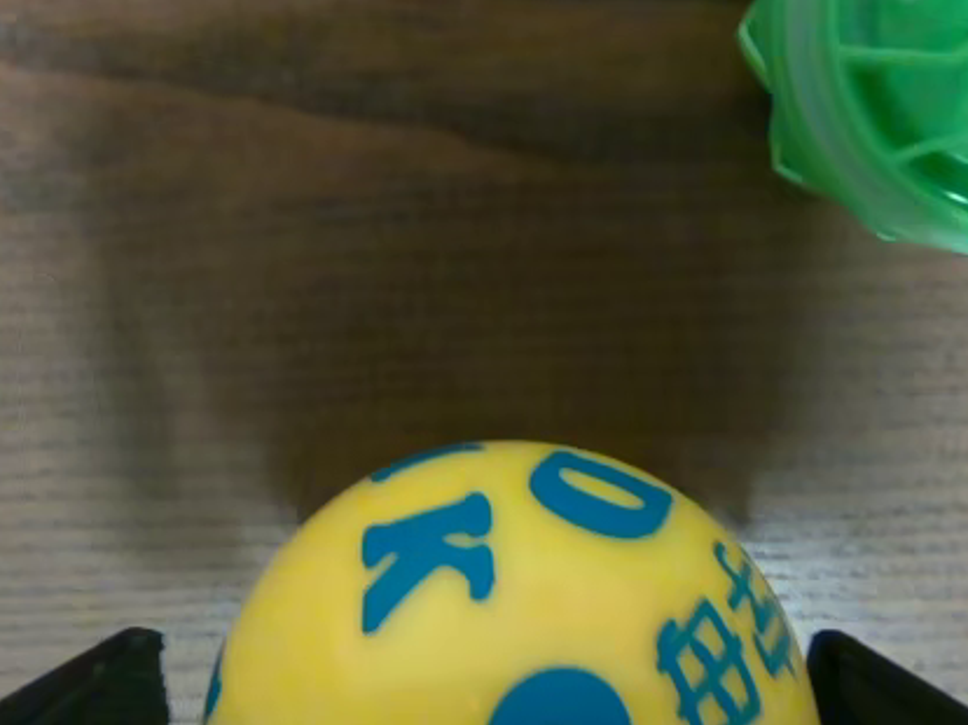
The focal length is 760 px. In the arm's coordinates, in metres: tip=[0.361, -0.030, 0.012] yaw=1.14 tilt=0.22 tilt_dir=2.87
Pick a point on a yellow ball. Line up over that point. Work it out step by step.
Yellow ball: at (508, 656)
Where the gripper would land: (470, 585)
Offset right in the image: about 0.005 m
Offset up in the image: about 0.023 m, after correcting for the viewing angle (in raw pixels, the point is below the landing spot)
Image right, in the arm's axes = (cos(yaw), sin(yaw)) = (cos(1.14), sin(1.14)) = (0.418, 0.909)
Image up, in the arm's axes = (-sin(yaw), cos(yaw)) = (-0.909, 0.418)
Move = offset right * image right + offset up * image up = 0.005 * (0.418, 0.909) + 0.023 * (-0.909, 0.418) = (-0.019, 0.014) m
Target = tip + move = (0.361, -0.030) + (-0.019, 0.014) = (0.342, -0.016) m
Length of the move = sqrt((-0.019)^2 + 0.014^2) = 0.024 m
Lined up before moving (within 0.02 m)? 0.024 >= 0.02, so no
